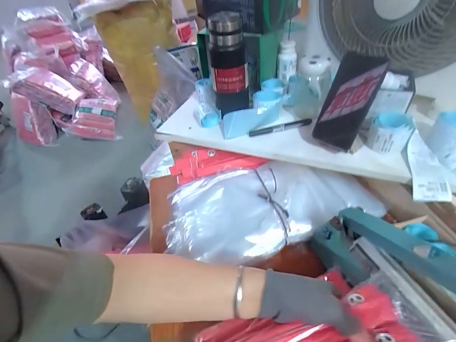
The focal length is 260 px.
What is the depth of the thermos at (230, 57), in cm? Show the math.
Edges: (222, 11), (233, 111)
True size across the line of sight ≈ 22.2 cm
Size in the image = √((233 − 222)² + (111 − 11)²) = 101 px
Distance from the camera = focal length × true size ÷ size in the image = 260 × 22.2 ÷ 101 = 57.1 cm
